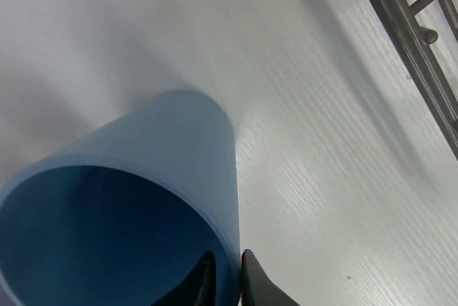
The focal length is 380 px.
| claw tip to the blue cup at pixel x=101, y=228 distance (cm) | 7.2 |
